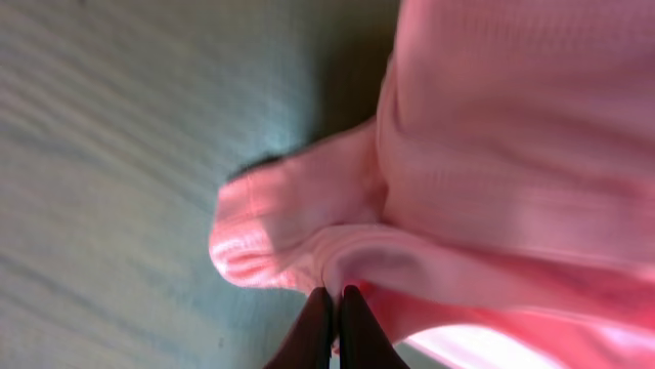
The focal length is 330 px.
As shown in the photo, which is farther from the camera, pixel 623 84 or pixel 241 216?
pixel 241 216

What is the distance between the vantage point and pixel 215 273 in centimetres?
12.7

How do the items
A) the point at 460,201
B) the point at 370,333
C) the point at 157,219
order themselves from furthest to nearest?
1. the point at 157,219
2. the point at 460,201
3. the point at 370,333

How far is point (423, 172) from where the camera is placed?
96 millimetres

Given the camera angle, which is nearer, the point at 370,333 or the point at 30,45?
the point at 370,333

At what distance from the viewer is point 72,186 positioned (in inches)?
4.74

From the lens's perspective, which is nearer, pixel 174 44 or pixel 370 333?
pixel 370 333

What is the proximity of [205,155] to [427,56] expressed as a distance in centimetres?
7.5

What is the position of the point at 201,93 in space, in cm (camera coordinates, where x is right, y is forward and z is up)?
(-4.0, 10.2, 2.8)

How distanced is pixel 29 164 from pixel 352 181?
0.118 m

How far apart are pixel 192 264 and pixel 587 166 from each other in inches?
5.25

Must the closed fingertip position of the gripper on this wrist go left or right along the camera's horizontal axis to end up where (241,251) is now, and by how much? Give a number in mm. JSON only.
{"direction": "left", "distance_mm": 31}

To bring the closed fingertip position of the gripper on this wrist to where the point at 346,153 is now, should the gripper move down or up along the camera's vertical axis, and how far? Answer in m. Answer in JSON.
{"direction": "up", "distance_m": 0.043}

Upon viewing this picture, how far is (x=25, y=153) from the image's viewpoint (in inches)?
4.64

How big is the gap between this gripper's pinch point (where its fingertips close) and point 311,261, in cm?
1.8

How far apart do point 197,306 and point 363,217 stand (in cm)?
8.0

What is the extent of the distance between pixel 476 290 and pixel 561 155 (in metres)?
0.047

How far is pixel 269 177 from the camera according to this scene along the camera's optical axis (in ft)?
0.355

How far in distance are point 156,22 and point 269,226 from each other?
0.231ft

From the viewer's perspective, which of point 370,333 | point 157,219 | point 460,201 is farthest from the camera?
point 157,219

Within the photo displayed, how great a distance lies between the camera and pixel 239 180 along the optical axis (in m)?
0.111

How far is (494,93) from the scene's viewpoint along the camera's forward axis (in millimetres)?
89

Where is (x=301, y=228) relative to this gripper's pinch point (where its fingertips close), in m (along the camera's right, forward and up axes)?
(-0.009, 0.015, 0.019)

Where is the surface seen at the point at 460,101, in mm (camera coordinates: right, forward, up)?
(35, 91, 23)

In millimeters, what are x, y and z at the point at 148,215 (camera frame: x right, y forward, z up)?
(-66, 121, -11)

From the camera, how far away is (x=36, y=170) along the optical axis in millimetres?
120

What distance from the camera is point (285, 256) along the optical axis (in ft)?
0.380
